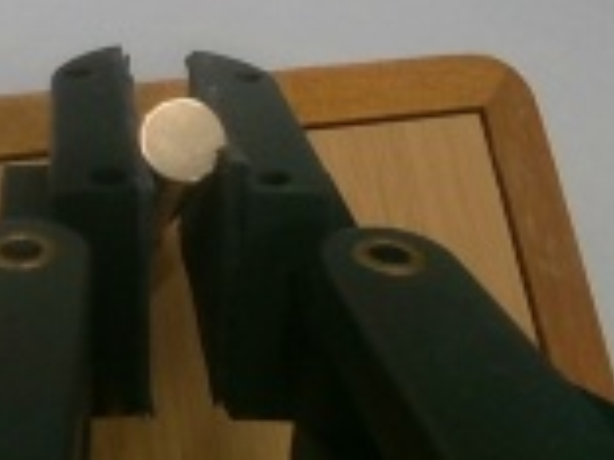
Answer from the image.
What's the distance from my viewpoint to the surface at <576, 115>, in millimetres? Digits only. 226
Who is nearer to the camera, the surface at <285, 375> or the surface at <151, 1>? surface at <285, 375>
I'd like to know the distance between the surface at <68, 53> and the surface at <576, 115>. (Unit: millimetres) Digits only. 124
